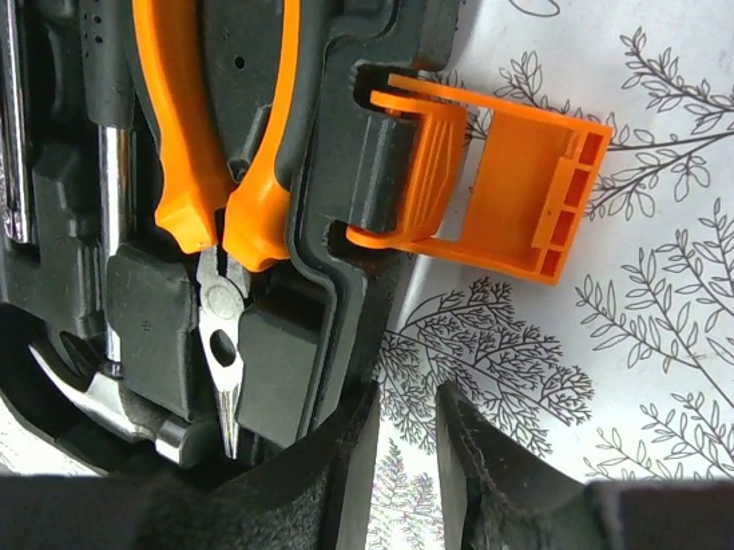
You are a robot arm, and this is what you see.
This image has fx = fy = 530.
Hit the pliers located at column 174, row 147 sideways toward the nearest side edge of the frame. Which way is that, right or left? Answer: left
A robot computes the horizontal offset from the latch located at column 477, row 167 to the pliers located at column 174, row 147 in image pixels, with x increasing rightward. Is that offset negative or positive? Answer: negative
